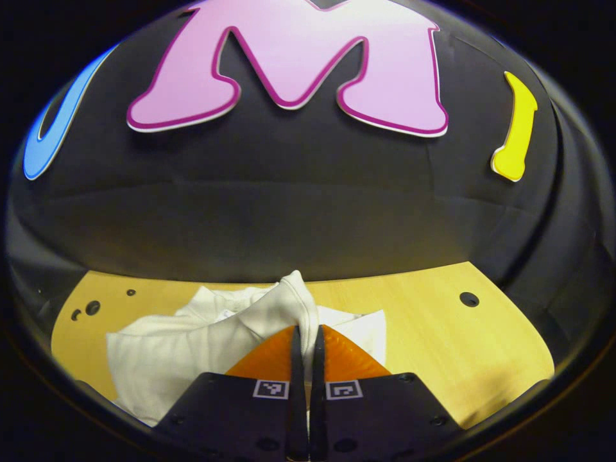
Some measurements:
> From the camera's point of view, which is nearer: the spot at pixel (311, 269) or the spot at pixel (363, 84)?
spot at pixel (363, 84)
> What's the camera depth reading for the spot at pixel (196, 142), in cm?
16.3
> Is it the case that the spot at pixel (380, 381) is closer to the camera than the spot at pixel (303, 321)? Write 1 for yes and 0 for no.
1
